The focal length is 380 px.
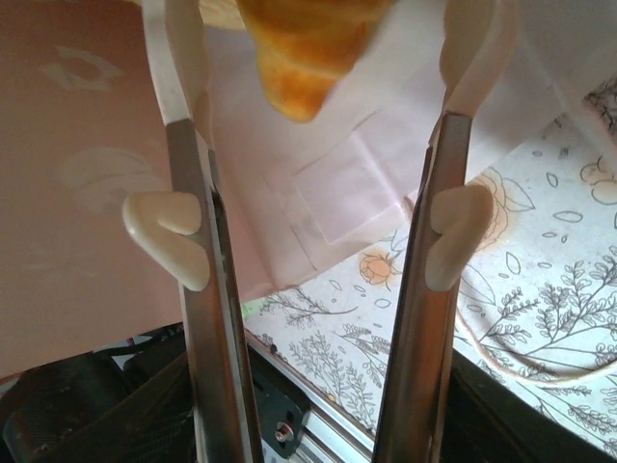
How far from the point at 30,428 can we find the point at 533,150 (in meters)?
0.29

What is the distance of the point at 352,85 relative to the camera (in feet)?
0.57

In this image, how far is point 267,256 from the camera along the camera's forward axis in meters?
0.25

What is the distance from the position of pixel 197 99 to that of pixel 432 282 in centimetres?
6.9

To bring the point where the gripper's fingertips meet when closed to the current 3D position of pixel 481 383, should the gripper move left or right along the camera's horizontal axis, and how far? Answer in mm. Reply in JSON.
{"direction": "right", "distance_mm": 29}

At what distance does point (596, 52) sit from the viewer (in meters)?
0.12

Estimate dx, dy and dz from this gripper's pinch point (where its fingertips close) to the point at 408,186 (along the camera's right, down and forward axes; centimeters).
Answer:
(4.3, -5.4, 7.7)

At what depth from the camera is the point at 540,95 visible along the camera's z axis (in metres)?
0.13

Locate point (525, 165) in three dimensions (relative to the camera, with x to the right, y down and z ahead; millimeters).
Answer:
(81, -26, 141)

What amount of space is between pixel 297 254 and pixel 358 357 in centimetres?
7.2

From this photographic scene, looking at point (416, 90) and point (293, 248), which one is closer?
point (416, 90)

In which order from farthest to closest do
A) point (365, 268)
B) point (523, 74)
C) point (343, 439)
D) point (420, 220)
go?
point (343, 439)
point (365, 268)
point (523, 74)
point (420, 220)

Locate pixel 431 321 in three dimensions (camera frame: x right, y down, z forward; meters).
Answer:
(0.023, 0.016, 0.070)

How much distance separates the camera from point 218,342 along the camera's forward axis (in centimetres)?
7.2

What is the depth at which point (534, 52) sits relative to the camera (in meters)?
0.13

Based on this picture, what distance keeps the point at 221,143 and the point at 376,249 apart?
0.408 feet

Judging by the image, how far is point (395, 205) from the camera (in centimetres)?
18.0

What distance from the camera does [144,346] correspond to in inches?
11.18

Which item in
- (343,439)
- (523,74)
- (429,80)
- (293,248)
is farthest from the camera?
(343,439)

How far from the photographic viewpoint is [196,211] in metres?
0.08

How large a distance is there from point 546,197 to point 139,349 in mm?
277

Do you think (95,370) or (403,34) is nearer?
(403,34)

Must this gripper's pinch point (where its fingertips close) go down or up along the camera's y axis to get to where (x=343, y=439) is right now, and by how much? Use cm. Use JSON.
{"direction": "down", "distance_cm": 10.8}

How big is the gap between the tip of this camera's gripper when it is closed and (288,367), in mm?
191

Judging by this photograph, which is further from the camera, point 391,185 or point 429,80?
point 391,185

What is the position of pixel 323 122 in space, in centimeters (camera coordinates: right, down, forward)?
(0.7, -5.7, 19.1)

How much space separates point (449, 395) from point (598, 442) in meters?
0.13
